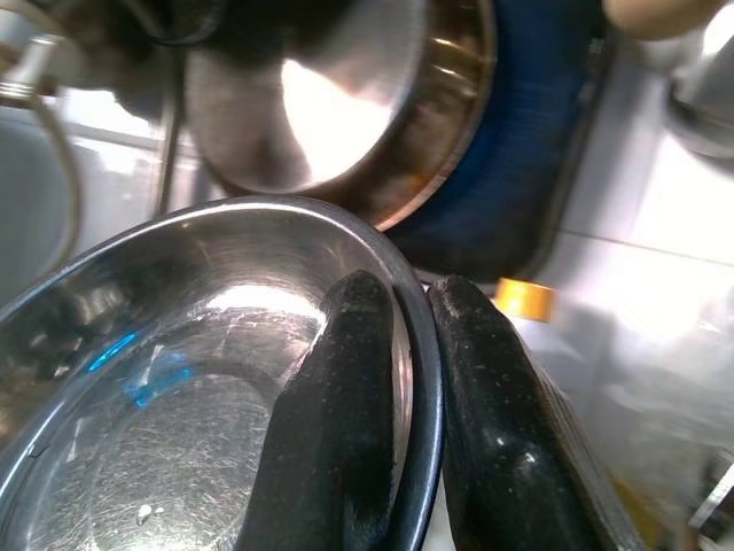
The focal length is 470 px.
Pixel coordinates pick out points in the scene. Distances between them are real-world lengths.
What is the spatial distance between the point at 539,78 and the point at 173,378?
12.41 inches

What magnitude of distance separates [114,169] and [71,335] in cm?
36.4

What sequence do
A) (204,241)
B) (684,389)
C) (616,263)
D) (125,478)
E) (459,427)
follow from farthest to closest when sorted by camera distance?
(616,263)
(684,389)
(204,241)
(125,478)
(459,427)

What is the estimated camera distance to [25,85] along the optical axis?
0.822 ft

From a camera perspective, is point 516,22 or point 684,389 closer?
point 684,389

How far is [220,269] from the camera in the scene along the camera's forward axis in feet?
0.553

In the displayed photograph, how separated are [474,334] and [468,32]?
305 millimetres

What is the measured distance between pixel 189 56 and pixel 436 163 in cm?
22.9

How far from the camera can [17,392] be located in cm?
16.0

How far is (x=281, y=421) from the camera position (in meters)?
0.062

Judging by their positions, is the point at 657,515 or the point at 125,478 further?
the point at 657,515

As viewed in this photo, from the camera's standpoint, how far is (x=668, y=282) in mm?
373

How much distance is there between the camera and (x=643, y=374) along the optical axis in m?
0.377

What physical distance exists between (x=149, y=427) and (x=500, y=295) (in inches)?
10.29

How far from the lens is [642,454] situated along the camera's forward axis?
32.0cm

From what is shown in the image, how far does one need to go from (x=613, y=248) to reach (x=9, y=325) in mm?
400

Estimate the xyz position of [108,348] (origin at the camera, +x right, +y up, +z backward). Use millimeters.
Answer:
(-97, -29, -173)

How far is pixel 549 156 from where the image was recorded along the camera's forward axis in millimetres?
342

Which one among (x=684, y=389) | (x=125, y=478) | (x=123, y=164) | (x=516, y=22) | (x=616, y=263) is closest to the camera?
(x=125, y=478)

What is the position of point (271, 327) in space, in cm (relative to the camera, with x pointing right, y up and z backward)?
(-3.3, -2.0, -15.8)

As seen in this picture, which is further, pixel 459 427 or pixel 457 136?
pixel 457 136

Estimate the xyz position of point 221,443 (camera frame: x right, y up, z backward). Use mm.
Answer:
(-42, -50, -132)

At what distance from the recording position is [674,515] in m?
0.310
